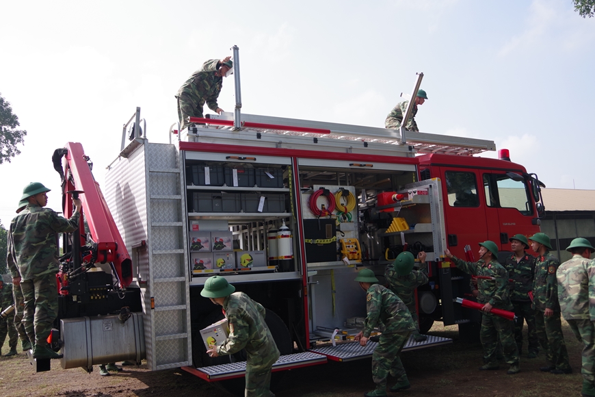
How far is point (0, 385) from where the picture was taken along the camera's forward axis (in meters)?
7.39

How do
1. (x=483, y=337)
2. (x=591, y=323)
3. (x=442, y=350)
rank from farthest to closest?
(x=442, y=350) → (x=483, y=337) → (x=591, y=323)

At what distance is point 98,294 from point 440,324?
27.4 feet

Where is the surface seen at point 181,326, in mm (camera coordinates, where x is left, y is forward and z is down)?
(1315, 5742, 1446)

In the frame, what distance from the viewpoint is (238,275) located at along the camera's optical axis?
6.22 m

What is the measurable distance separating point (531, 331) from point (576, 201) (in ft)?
70.2

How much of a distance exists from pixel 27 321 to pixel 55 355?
505 mm

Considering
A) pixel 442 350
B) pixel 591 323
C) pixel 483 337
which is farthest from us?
pixel 442 350

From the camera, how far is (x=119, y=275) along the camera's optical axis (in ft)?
18.8

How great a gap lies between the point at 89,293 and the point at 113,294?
0.89 feet

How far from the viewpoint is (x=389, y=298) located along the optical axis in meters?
5.91

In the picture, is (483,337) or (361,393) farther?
(483,337)

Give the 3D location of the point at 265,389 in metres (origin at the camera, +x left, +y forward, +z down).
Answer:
(0.29, 4.62, 1.74)

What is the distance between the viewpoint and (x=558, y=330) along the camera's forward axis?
663cm

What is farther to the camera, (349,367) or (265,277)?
(349,367)

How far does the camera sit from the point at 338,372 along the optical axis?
7.44m

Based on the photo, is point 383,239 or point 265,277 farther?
point 383,239

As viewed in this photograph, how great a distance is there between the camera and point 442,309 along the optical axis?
7.40 metres

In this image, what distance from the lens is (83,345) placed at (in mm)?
5355

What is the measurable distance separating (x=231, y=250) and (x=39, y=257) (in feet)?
7.10

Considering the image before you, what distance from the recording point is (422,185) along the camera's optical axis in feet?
25.0

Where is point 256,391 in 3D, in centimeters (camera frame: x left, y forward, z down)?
(37, 457, 174)

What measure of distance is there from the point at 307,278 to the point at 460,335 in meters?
4.06
